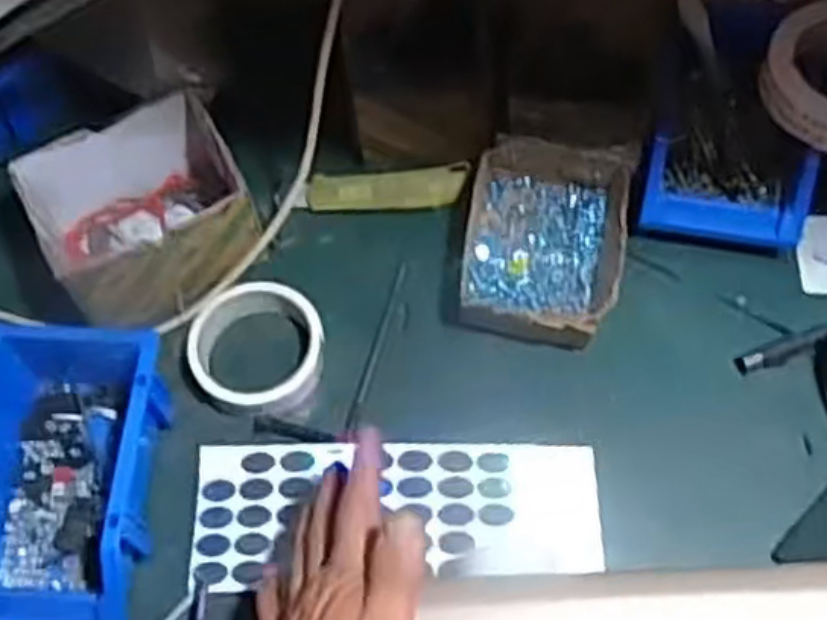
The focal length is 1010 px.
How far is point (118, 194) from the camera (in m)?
0.68
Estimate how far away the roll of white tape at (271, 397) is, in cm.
70.7
